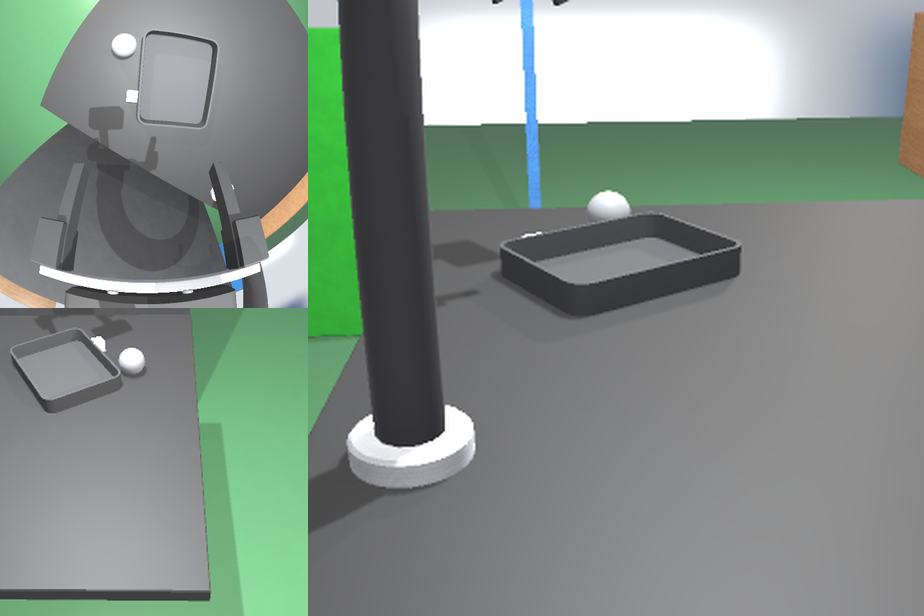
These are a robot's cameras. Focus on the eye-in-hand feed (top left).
How far off is the surface at [295, 175] from whoever took this picture (cm)? Digits only.
55.4

Say how much deeper the tray seen at [176, 79] sits than the ball seen at [124, 45]. Answer in cm. Digits only.
8.9

How much distance lies between the cube seen at [132, 95] and the surface at [295, 175], point to point (cm)? Digits only.
82.5

Estimate how far from the lens the cube seen at [132, 95] is. Answer in cm. Digits only.
34.5

camera to the surface at [246, 89] distance pls
Answer in cm. Digits only.
36.7

